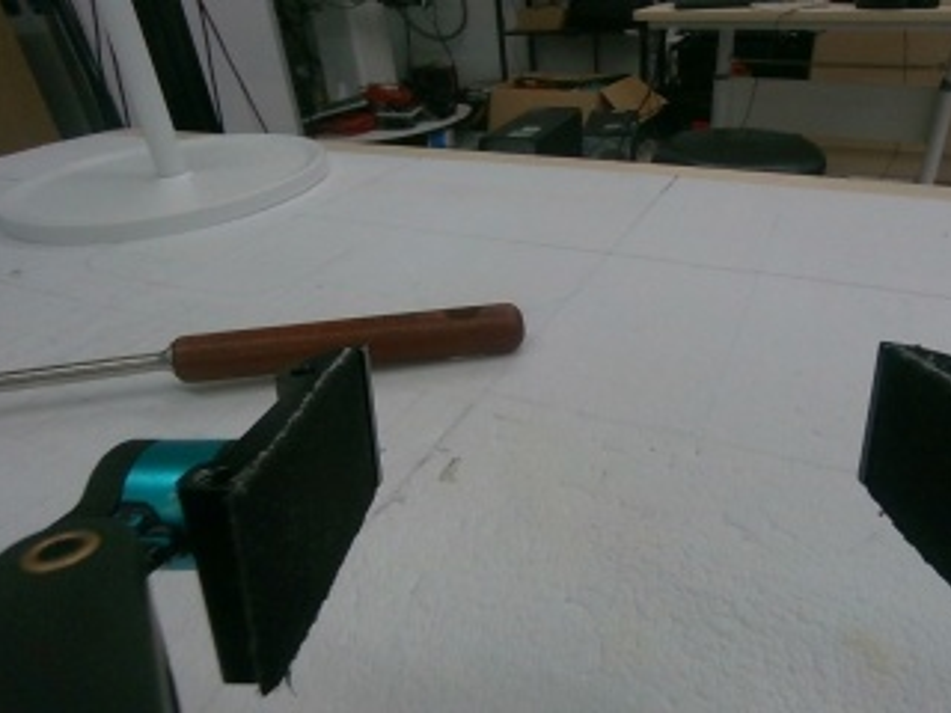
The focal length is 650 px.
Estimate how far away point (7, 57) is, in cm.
162.5
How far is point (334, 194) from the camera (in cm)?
42.5
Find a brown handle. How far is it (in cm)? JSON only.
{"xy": [479, 331], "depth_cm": 23.9}
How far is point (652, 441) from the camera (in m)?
0.199
